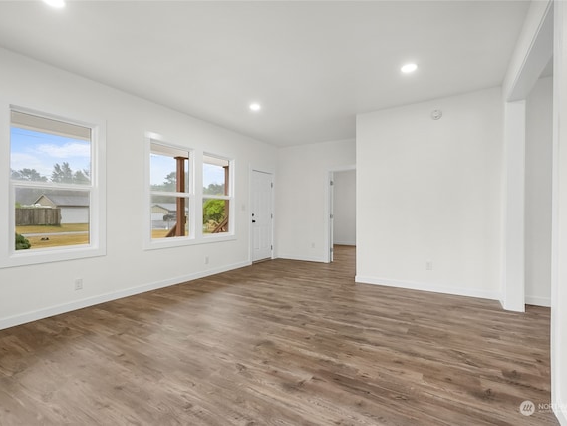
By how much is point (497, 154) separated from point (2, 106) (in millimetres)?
5625

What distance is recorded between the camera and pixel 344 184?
10.1 m

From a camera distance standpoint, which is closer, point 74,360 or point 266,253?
point 74,360

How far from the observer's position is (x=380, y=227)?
14.9ft

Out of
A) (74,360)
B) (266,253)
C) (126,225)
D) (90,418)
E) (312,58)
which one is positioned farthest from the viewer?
(266,253)

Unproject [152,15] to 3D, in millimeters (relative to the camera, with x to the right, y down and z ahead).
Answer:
(-1060, -1598, 2277)

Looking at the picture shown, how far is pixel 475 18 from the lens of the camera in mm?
2382

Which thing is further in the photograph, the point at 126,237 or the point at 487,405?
the point at 126,237

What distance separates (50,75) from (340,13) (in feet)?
10.1

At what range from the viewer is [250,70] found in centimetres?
320

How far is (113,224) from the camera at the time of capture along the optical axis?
3.62 metres

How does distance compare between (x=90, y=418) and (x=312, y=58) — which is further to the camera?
(x=312, y=58)

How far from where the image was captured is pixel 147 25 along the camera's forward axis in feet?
7.88

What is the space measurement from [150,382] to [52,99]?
123 inches

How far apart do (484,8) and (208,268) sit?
480 cm

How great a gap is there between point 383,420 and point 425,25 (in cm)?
293

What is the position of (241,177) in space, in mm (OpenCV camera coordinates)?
(-873, -743, 5870)

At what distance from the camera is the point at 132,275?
3850 mm

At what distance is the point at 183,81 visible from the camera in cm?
346

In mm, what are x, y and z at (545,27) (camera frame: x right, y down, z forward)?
(1780, -1262, 1996)

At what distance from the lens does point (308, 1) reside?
7.05 feet

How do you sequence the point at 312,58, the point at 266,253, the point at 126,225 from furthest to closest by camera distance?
1. the point at 266,253
2. the point at 126,225
3. the point at 312,58

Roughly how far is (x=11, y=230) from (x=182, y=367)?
2.32 metres
